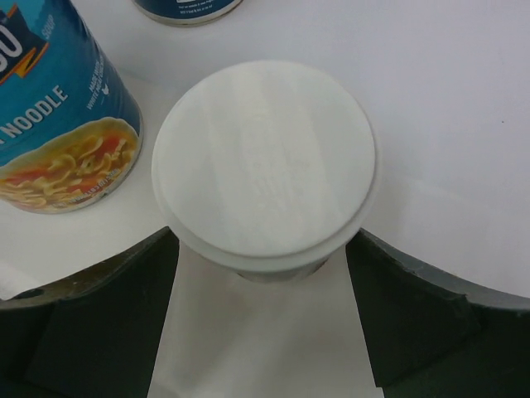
**Question:** To start with the leftmost of the two items in the image, which should the arm pick up, the tall blue-label can at pixel [70, 118] or the small white-topped can at pixel [266, 159]?
[A] the tall blue-label can
[B] the small white-topped can
**Answer:** A

**Question:** If this photo were rotated a full 360 degrees, would the tall blue-label can at pixel [70, 118] end up to the right or left of the small white-topped can at pixel [266, 159]?
[A] right
[B] left
**Answer:** B

